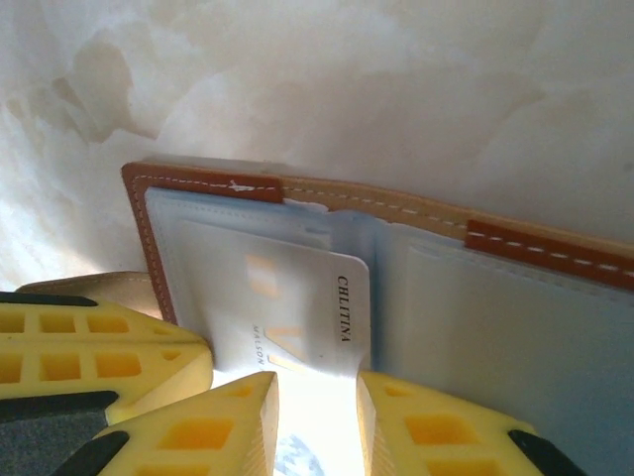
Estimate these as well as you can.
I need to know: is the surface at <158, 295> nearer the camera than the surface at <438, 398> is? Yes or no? No
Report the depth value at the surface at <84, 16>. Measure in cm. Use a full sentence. Measured from the camera, the surface at <84, 16> is 10.3 cm away.
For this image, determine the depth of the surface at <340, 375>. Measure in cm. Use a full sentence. From where the picture was taken, the surface at <340, 375> is about 9.8 cm away.
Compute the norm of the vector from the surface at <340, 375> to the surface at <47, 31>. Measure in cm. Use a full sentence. The surface at <340, 375> and the surface at <47, 31> are 12.9 cm apart.
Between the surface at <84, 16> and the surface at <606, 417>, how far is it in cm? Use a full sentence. The surface at <606, 417> and the surface at <84, 16> are 15.2 cm apart.
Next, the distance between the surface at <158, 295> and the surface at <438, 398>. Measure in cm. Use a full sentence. From the surface at <158, 295> to the surface at <438, 398> it is 9.8 cm.
